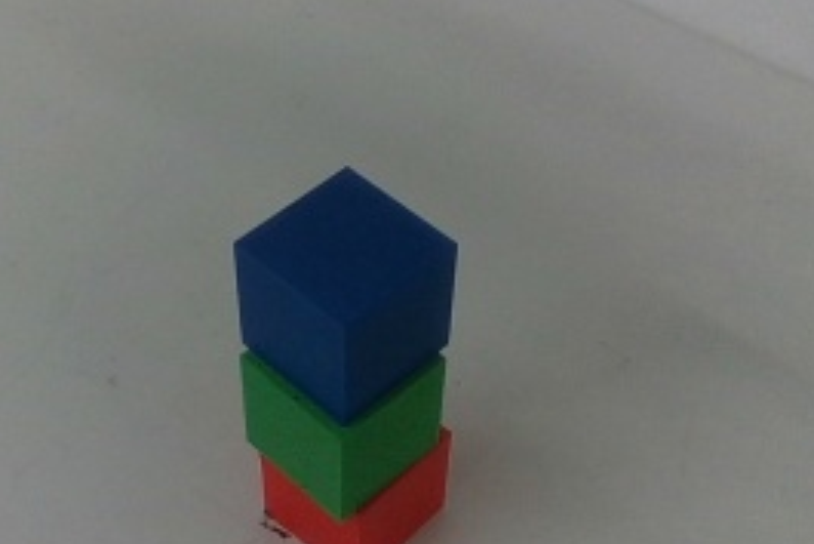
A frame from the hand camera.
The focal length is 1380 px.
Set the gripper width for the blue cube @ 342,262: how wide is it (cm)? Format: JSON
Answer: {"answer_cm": 6.5}
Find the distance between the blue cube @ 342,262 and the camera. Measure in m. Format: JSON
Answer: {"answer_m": 0.394}
